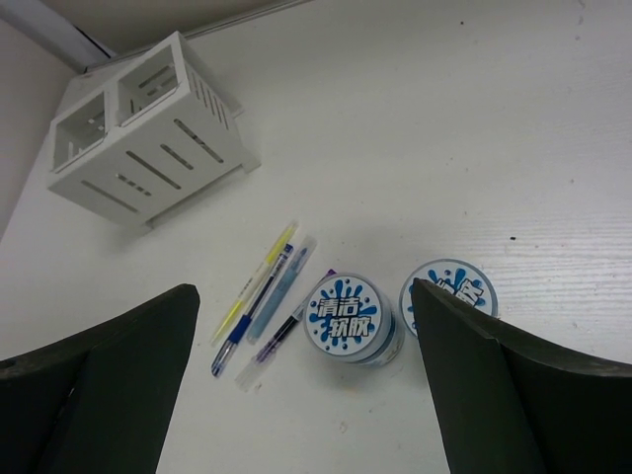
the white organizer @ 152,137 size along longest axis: 0.217 metres
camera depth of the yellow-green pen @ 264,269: 0.413 metres
